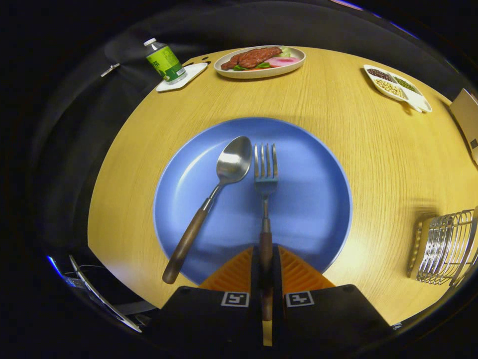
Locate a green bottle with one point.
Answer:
[165,60]

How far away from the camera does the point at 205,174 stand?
7.53 inches

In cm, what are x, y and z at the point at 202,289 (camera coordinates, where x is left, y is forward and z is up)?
(2.4, 6.8, -6.7)

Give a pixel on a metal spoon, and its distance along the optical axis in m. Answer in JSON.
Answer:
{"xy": [216, 192], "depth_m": 0.175}

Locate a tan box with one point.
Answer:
(475, 130)

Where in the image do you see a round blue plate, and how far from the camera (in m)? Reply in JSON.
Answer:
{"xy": [313, 209], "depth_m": 0.142}

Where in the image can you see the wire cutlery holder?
(448, 244)

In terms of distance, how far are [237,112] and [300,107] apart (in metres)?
0.094

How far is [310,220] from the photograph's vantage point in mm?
139

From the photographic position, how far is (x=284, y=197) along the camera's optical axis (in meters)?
0.157

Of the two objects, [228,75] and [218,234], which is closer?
[218,234]

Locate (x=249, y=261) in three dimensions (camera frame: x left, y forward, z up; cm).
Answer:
(-0.6, 11.0, -7.2)

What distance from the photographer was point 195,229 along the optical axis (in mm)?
155

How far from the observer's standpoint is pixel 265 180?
168 mm

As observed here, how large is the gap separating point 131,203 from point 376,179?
353mm

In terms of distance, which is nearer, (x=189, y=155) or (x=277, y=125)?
(x=277, y=125)

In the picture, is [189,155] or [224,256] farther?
[189,155]

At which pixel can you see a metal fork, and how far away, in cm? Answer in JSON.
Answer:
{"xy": [265, 194], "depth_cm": 16.3}

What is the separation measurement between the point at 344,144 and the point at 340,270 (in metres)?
0.167

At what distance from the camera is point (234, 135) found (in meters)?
0.194

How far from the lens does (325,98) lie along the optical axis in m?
0.199

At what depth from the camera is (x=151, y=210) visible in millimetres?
211

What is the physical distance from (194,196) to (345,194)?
160 millimetres
